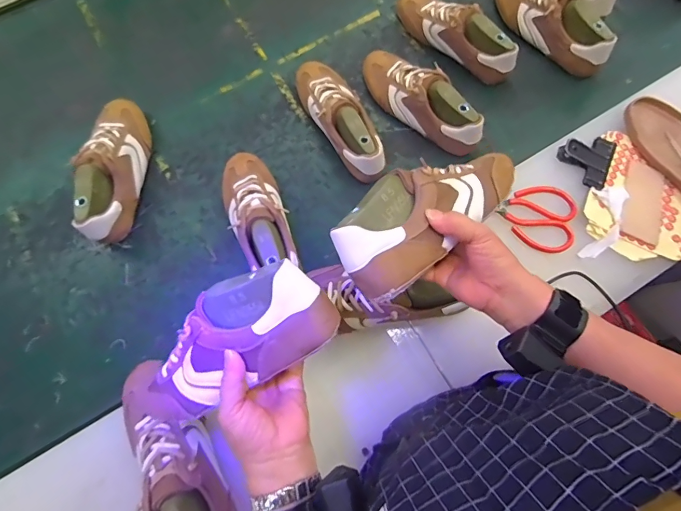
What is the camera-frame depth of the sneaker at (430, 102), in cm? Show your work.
Edges: (364, 59), (482, 137)
True size across the line of sight: about 25.0 cm
Size in the image = sqrt((482 - 364)^2 + (137 - 59)^2) = 141 px
Focal length: about 410 px
Depth = focal length * true size / size in the image = 410 * 25.0 / 141 = 72.7 cm
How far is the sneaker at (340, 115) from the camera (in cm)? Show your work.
Edges: (303, 63), (382, 175)
True size across the line of sight: about 23.4 cm
Size in the image = sqrt((382 - 303)^2 + (175 - 63)^2) = 137 px
Depth = focal length * true size / size in the image = 410 * 23.4 / 137 = 70.0 cm
